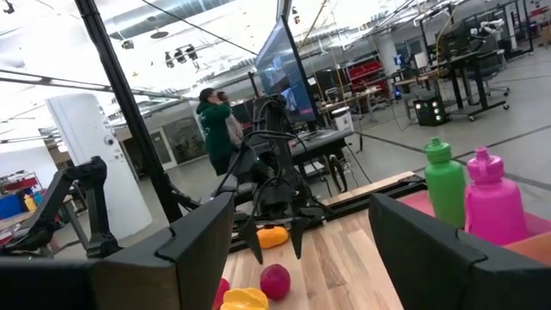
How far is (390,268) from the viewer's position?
90 mm

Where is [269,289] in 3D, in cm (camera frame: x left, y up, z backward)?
(1.5, -26.9, -56.0)

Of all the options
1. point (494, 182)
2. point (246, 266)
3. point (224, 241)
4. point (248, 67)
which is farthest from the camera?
point (248, 67)

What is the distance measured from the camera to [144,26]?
376.6cm

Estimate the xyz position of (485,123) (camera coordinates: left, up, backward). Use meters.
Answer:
(-3.049, 0.475, -4.036)

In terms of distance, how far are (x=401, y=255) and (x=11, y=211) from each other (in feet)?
14.44

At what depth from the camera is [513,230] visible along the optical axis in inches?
17.11

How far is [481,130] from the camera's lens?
3.83 m

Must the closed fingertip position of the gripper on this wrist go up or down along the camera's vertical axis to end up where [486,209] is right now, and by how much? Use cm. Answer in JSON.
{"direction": "down", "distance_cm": 6.7}

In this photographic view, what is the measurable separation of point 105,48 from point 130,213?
403.9 cm

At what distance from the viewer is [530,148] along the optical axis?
111.30 inches

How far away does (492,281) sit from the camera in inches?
2.07

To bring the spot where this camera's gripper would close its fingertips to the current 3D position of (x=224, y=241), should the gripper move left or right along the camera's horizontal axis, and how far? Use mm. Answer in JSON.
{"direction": "left", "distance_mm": 28}

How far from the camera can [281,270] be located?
1.900 feet

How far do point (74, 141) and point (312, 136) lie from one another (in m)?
3.64

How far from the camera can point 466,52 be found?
14.508ft

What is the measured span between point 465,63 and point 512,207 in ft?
16.77

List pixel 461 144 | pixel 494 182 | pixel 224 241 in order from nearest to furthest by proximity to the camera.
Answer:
1. pixel 224 241
2. pixel 494 182
3. pixel 461 144

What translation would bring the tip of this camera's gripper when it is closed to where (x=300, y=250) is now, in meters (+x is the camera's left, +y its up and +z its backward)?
(-0.037, -0.172, -0.455)

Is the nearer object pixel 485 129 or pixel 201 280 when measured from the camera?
pixel 201 280

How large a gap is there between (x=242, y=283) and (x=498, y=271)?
695 millimetres

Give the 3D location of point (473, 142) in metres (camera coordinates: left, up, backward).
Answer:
(-2.496, 0.172, -3.494)

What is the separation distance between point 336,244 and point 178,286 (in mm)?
694

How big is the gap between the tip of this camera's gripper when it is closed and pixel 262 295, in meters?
0.50

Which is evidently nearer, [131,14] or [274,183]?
[274,183]

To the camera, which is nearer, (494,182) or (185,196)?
(494,182)

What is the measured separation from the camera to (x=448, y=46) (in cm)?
453.7
